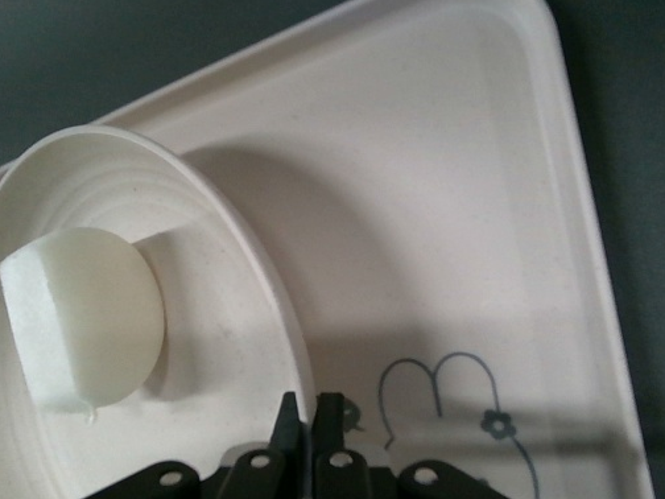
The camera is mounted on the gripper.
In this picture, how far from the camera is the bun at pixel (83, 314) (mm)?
around 176 millimetres
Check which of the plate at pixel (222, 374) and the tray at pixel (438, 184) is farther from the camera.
the plate
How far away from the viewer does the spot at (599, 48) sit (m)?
around 0.148 metres
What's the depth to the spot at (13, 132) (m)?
around 0.285 metres
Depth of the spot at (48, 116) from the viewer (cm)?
around 27.0 centimetres
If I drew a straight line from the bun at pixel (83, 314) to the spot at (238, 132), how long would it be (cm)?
around 9.1 centimetres
